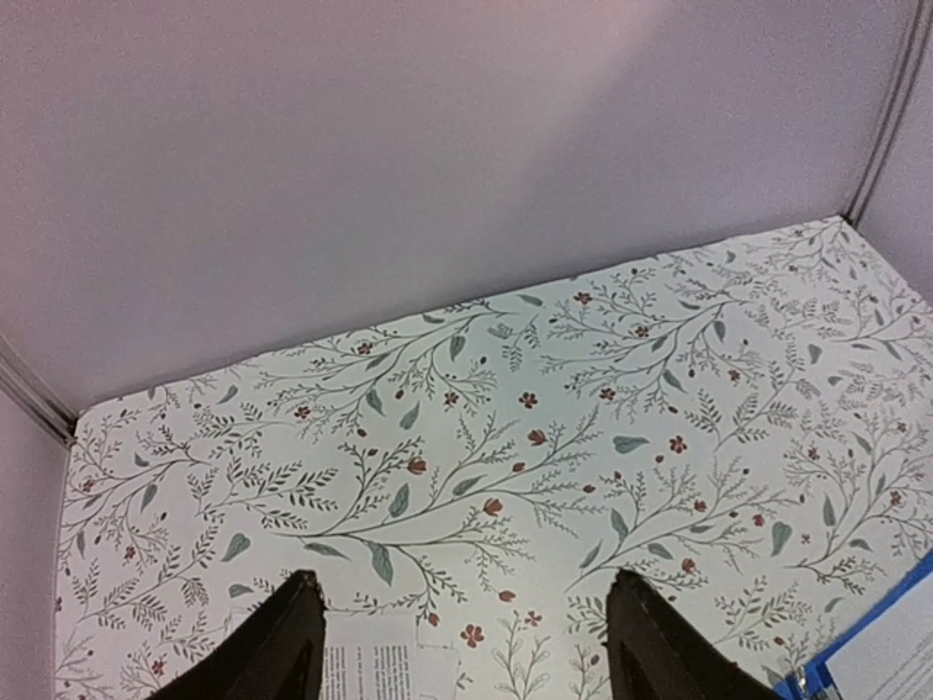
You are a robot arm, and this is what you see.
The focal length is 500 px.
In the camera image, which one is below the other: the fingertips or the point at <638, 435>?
the fingertips
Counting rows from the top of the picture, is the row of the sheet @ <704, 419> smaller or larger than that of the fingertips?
smaller
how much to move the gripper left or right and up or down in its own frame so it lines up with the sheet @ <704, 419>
8.7 inches right; 6.0 inches down
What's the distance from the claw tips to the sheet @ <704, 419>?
approx. 15.6 inches
